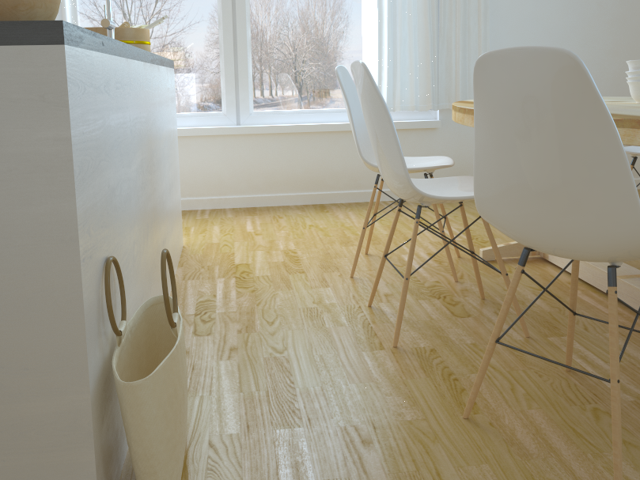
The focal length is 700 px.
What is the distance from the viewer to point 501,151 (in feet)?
5.01

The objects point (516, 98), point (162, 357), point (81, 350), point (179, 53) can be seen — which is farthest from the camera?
point (179, 53)

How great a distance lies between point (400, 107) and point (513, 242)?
5.34 feet

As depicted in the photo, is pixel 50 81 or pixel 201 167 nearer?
pixel 50 81

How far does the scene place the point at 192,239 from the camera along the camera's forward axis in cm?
381

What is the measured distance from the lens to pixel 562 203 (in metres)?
1.45

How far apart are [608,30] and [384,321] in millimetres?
3372

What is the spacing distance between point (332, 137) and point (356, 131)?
1.81m

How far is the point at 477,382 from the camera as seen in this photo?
1.76 metres

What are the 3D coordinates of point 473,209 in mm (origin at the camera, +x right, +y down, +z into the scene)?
(971, -191, 4422)

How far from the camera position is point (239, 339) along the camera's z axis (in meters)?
2.34

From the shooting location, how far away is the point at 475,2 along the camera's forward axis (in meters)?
4.53

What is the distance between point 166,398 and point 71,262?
1.06ft

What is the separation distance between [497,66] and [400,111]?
336cm

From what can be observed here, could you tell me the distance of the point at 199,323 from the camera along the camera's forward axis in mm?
2503

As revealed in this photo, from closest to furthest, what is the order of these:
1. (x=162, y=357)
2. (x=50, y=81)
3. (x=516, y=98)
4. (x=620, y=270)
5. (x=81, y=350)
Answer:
(x=50, y=81)
(x=81, y=350)
(x=516, y=98)
(x=162, y=357)
(x=620, y=270)

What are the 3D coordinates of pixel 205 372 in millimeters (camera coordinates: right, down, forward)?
(-336, 385, 2099)

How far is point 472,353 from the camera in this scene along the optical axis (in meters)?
2.18

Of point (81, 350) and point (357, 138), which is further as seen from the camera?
point (357, 138)

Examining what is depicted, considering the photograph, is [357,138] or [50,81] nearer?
[50,81]

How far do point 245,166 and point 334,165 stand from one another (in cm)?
60

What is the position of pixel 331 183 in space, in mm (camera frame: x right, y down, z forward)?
(75, -388, 4742)

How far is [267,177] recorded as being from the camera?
15.3 ft
